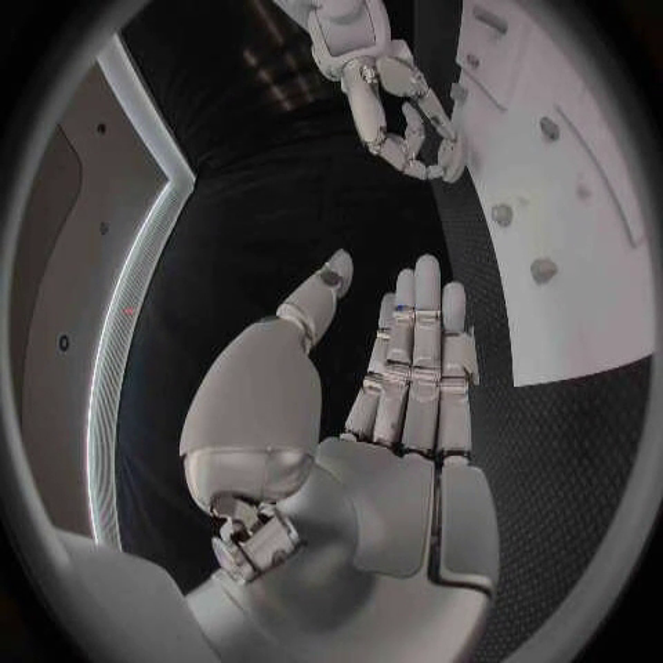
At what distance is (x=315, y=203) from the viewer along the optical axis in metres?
0.987

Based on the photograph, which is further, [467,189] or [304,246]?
[304,246]

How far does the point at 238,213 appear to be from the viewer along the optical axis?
42.39 inches

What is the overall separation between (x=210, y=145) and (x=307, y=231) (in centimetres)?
142.3

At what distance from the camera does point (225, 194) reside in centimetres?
119.6

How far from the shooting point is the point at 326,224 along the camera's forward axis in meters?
0.922

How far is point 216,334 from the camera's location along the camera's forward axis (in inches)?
31.47

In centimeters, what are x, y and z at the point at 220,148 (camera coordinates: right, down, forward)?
(-105.0, -136.4, 124.3)

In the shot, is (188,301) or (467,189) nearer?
(467,189)

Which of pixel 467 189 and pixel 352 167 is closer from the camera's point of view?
pixel 467 189

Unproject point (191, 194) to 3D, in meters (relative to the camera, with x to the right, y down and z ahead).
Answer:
(-1.388, -1.078, 1.341)

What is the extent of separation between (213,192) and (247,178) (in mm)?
351

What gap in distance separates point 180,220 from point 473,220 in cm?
197.0

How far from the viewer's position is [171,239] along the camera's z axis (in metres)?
1.156

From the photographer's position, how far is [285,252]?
0.901 meters

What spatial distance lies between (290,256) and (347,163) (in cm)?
69.7

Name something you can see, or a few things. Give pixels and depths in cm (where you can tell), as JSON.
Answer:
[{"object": "white board", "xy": [553, 207]}, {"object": "black table", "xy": [332, 207], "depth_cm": 95.5}]

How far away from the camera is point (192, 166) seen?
1.307 metres
